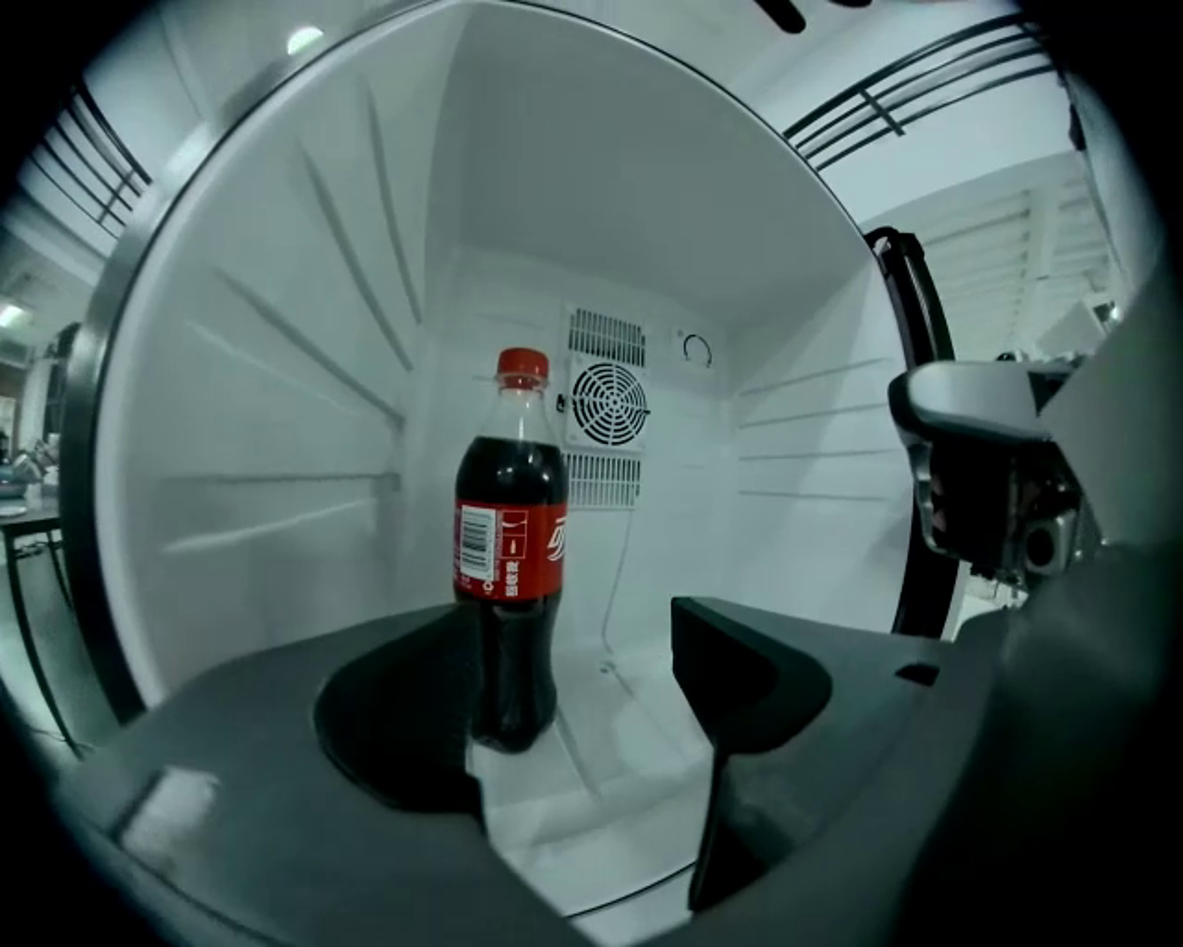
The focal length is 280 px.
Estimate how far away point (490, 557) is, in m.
0.125
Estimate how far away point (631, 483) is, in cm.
29.3
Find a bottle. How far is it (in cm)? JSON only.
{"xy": [511, 481], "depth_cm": 12.9}
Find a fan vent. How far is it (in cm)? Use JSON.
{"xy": [610, 405], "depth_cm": 27.4}
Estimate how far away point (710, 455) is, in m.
0.337
